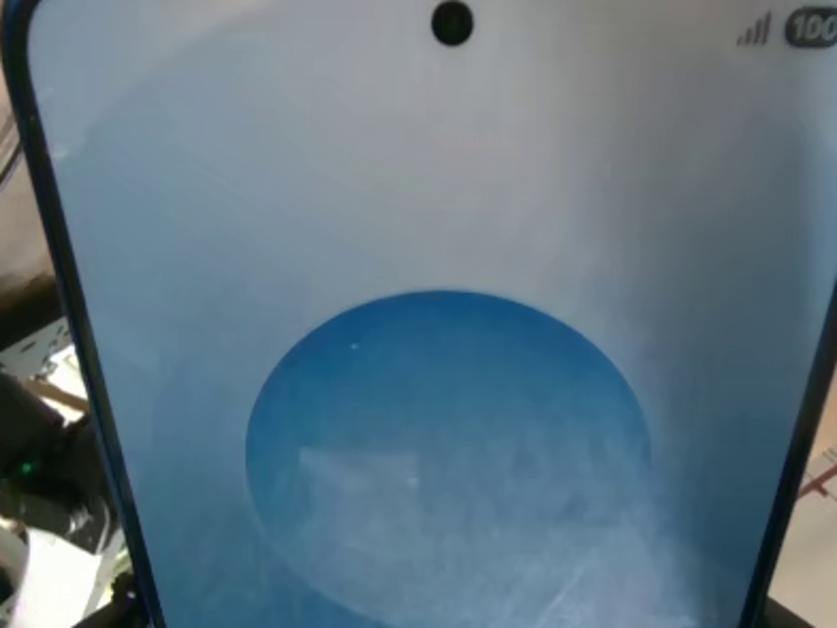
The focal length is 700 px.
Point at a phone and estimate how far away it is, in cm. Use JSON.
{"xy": [462, 231], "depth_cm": 6.4}
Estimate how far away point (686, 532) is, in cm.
7.8
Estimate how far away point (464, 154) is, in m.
0.06
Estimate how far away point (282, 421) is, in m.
0.07
